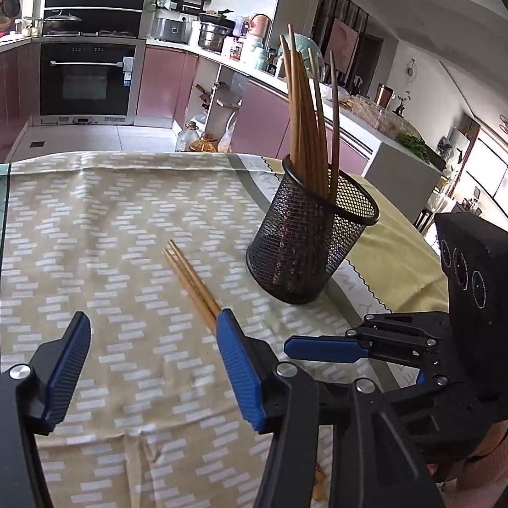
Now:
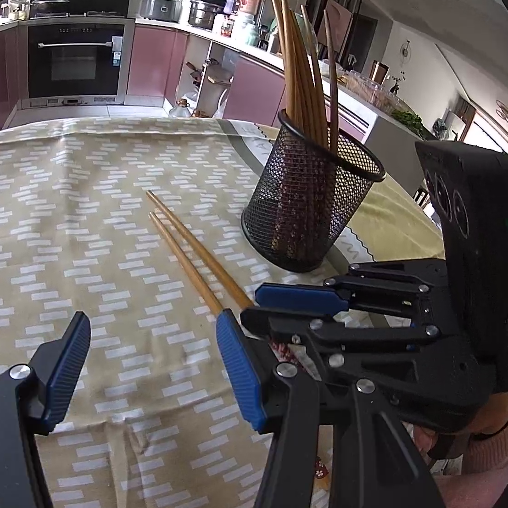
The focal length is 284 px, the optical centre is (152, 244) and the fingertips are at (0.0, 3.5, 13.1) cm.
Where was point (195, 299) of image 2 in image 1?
[203, 329]
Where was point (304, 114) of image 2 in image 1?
[307, 160]
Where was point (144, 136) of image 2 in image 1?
[158, 171]
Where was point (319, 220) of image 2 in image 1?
[317, 257]
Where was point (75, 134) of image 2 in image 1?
[93, 169]
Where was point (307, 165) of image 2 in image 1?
[308, 209]
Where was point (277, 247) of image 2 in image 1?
[278, 282]
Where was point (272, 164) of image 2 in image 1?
[276, 204]
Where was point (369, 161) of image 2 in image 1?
[366, 203]
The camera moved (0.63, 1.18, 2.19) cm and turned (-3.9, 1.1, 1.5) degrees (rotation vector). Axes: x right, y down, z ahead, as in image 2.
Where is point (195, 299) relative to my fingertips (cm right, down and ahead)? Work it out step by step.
In image 1: (203, 329)
Lens distortion: small
Without the rotation = (203, 329) rotated by (3.9, -1.1, -1.5) degrees = (198, 307)
Disparity in y = 307 - 299 = 8 px, too small to triangulate
Depth by eye ≈ 17.0 cm
Right of the camera = (x - centre x) · depth / focal length = (195 - 152) · 17.0 / 284 = 2.6 cm
Down from the camera = (y - centre y) · depth / focal length = (299 - 244) · 17.0 / 284 = 3.3 cm
From the fingertips = (right, down, depth) - fingertips = (2.6, 3.3, 17.0) - (0.0, 3.5, 13.1) = (2.6, -0.2, 3.9) cm
Is that point where the fingertips would close? no
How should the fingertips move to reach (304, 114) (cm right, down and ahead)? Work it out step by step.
In image 1: (307, 160)
Lens distortion: too large to triangulate
Depth by eye ≈ 17.4 cm
Right of the camera ≈ 11.5 cm
Down from the camera ≈ -9.8 cm
From the fingertips = (right, down, depth) - fingertips = (11.5, -9.8, 17.4) - (0.0, 3.5, 13.1) = (11.5, -13.3, 4.3) cm
Is that point where the fingertips would close? no
